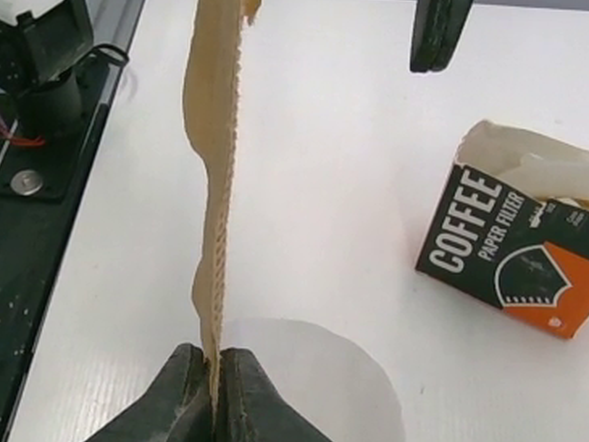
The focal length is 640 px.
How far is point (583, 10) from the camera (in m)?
0.76
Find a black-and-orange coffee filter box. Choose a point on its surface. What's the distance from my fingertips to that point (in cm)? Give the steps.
Where the fingertips would meet: at (214, 361), depth ≈ 14.9 cm
Black-and-orange coffee filter box: at (543, 223), depth ≈ 42.8 cm
Forward = object depth − fingertip depth = 42.8 − 14.9 = 27.9 cm
Right of the fingertips ≈ 21.8 cm
Down from the fingertips ≈ -5.8 cm
Straight-line distance = √(forward² + right² + down²) = √(27.9² + 21.8² + (-5.8)²) = 35.9 cm
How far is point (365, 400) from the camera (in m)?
0.28
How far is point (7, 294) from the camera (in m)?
0.53
